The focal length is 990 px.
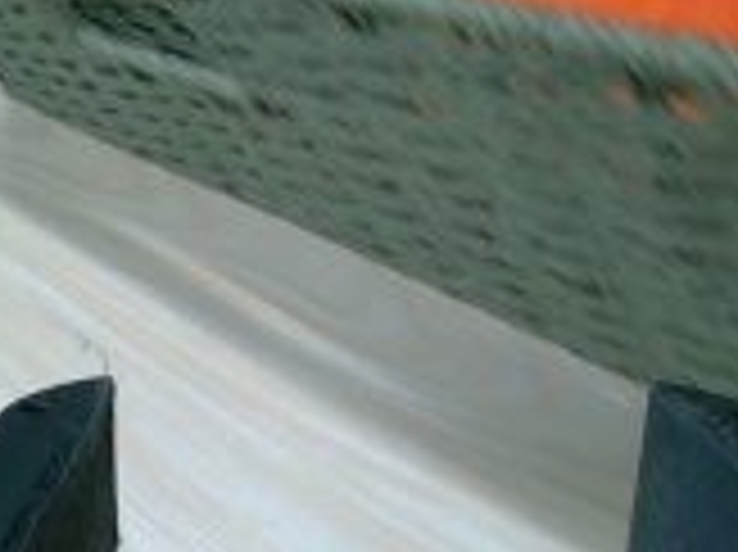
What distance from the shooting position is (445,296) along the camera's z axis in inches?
10.93

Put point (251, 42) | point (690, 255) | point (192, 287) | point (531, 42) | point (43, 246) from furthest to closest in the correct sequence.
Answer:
point (43, 246)
point (192, 287)
point (251, 42)
point (690, 255)
point (531, 42)

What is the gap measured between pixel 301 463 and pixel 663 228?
0.13 m

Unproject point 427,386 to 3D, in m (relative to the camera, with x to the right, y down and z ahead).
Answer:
(0.015, 0.030, 0.266)

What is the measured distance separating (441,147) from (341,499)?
4.16 inches

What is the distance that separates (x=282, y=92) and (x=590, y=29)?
96 mm

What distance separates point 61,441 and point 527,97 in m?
0.11

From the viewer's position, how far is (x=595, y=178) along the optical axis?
17.3cm

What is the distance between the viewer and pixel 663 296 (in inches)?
7.63

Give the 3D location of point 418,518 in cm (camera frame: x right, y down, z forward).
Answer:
(1.2, 6.1, 24.7)

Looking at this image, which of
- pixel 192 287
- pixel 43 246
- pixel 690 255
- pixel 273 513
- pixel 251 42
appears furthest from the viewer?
pixel 43 246

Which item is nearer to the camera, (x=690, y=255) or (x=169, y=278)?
(x=690, y=255)

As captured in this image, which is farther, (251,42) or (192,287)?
(192,287)

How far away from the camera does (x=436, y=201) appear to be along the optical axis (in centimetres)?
22.6

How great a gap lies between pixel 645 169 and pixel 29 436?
0.364 feet

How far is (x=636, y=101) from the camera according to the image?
148mm

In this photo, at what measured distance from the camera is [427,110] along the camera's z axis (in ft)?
0.62

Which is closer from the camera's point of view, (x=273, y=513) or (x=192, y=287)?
(x=273, y=513)

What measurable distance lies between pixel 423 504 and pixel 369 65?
115 mm

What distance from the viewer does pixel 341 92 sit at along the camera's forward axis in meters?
0.21

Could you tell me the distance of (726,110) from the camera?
0.14m

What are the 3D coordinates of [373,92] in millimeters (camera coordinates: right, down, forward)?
(0, -35, 198)

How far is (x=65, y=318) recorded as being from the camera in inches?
13.66
